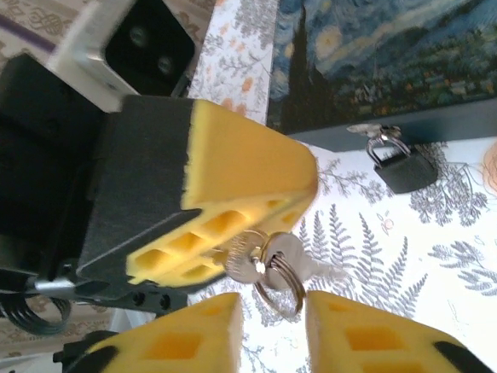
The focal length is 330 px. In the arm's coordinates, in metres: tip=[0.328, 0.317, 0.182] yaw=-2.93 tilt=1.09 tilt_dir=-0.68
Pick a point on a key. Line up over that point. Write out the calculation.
Key: pixel (244, 267)
Going straight down, the gripper lands at: (489, 295)
Offset right in the image ≈ -0.007 m
Offset up in the image ≈ 0.012 m
Image right, in the arm's axes = (cos(yaw), sin(yaw)) = (cos(-2.93), sin(-2.93)) = (-0.978, -0.210)
Image up, in the arm's axes = (-sin(yaw), cos(yaw)) = (0.210, -0.978)
Move = offset right · image right + offset up · image up = -0.007 · (-0.978, -0.210) + 0.012 · (0.210, -0.978) = (0.009, -0.010) m
Goal = tip + move = (0.328, 0.317) + (0.009, -0.010) = (0.337, 0.307) m
Length of the move = √(0.009² + (-0.010)²) = 0.013 m
Already lined up (within 0.02 m)? 0.013 < 0.02, so yes
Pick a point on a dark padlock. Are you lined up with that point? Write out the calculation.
Dark padlock: pixel (407, 171)
Going straight down, the gripper lands at: (489, 295)
Offset right in the image ≈ -0.025 m
Offset up in the image ≈ 0.079 m
Image right, in the arm's axes = (cos(yaw), sin(yaw)) = (cos(-2.93), sin(-2.93)) = (-0.978, -0.210)
Image up, in the arm's axes = (-sin(yaw), cos(yaw)) = (0.210, -0.978)
Move = offset right · image right + offset up · image up = -0.025 · (-0.978, -0.210) + 0.079 · (0.210, -0.978) = (0.041, -0.072) m
Goal = tip + move = (0.328, 0.317) + (0.041, -0.072) = (0.369, 0.245) m
Length of the move = √(0.041² + (-0.072)²) = 0.083 m
Lined up (within 0.02 m)? 0.083 ≥ 0.02, so no
